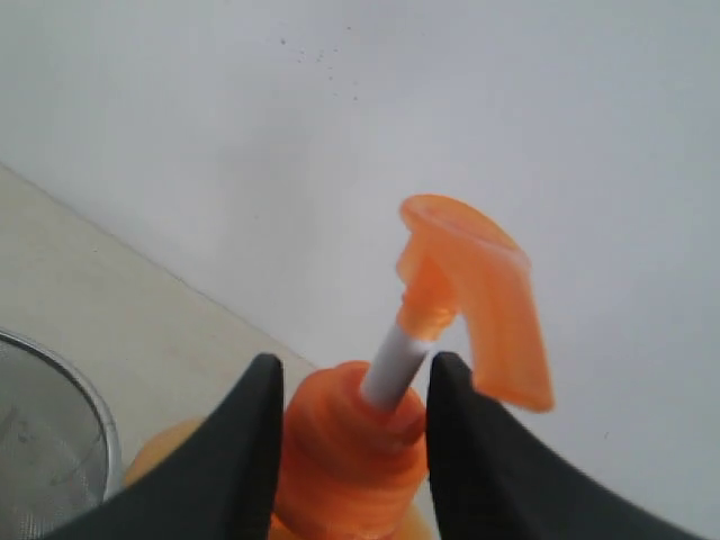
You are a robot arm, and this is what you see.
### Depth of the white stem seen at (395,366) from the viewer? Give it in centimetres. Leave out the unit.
11.7

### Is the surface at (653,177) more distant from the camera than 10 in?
Yes.

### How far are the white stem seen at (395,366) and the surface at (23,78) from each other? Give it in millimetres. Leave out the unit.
689

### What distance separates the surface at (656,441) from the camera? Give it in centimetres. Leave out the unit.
47.9

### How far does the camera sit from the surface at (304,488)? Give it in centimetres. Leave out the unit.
11.3

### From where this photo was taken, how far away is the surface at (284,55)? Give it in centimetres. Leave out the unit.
51.6

